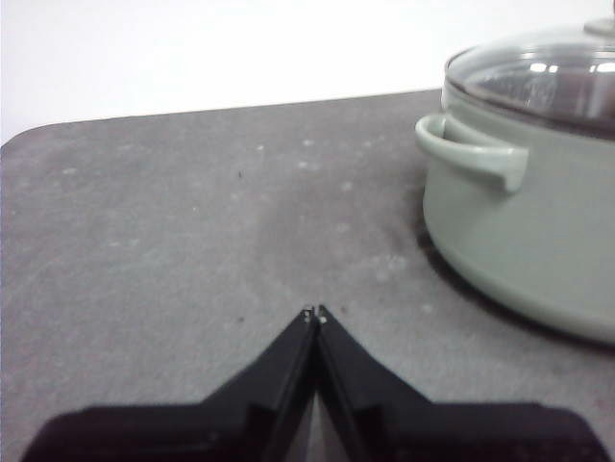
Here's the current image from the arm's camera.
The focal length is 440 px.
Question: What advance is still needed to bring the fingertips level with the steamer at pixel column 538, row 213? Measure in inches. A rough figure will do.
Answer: 4 in

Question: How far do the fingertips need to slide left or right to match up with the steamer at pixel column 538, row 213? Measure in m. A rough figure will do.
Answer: 0.12 m to the right

